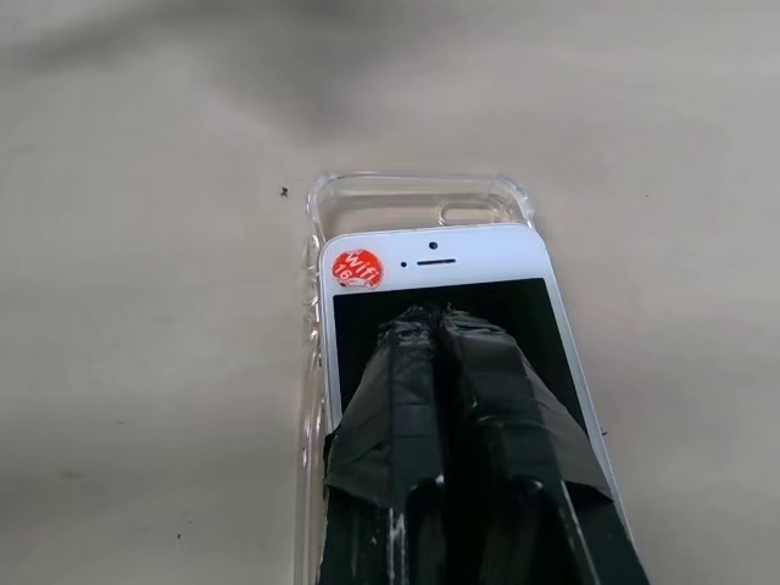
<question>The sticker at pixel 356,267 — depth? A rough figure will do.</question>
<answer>0.11 metres</answer>
